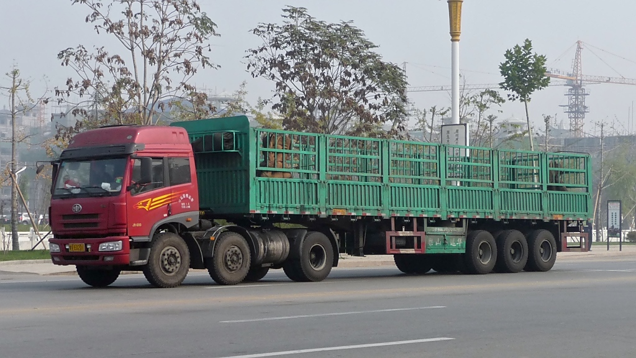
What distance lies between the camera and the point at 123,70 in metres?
32.3

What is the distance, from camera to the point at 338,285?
1816 cm

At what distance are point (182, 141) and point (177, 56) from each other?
49.7ft

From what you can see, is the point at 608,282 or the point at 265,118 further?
the point at 265,118

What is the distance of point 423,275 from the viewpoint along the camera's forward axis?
2261 cm

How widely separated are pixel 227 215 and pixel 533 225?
959cm

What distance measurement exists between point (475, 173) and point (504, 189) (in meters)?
1.00

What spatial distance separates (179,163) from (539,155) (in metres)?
10.8

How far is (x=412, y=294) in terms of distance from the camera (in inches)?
621

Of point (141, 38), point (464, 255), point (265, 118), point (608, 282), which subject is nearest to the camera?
point (608, 282)

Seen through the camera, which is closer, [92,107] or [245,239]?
[245,239]

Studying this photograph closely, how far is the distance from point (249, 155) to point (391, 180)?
13.5ft

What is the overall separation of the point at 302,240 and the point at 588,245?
32.5ft

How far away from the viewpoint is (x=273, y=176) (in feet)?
60.6

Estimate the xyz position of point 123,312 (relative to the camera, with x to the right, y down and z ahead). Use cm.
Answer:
(-267, 184, 1252)

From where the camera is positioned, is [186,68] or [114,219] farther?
[186,68]

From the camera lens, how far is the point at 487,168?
22.9 meters

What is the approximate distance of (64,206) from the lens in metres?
16.6

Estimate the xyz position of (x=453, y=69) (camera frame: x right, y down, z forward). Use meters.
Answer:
(4.63, -3.75, 31.19)

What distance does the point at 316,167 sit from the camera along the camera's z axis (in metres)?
19.2

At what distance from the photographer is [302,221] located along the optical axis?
19.5 m

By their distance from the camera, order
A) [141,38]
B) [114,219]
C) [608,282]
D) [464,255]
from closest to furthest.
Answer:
[114,219] < [608,282] < [464,255] < [141,38]

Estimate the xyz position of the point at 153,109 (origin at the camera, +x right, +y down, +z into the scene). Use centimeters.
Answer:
(-614, -261, 3403)
